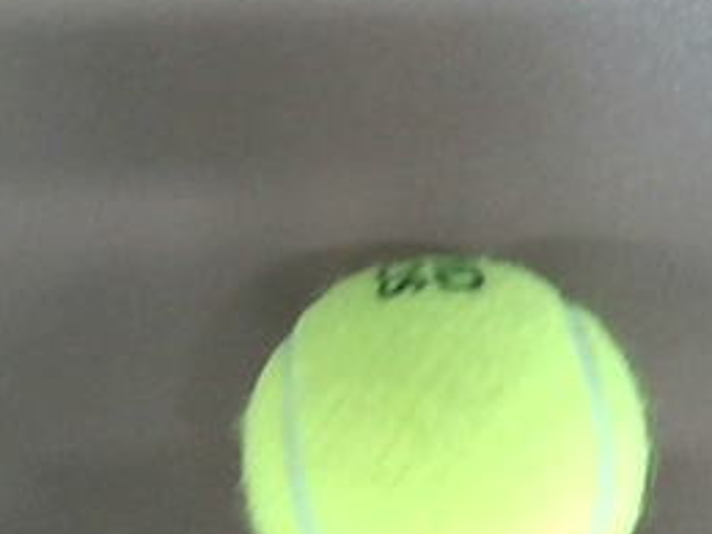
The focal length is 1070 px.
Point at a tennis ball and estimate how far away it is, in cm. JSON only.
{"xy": [443, 433], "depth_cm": 15.8}
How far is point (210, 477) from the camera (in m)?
0.217
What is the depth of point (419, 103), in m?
0.198
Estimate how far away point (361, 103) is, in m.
0.199
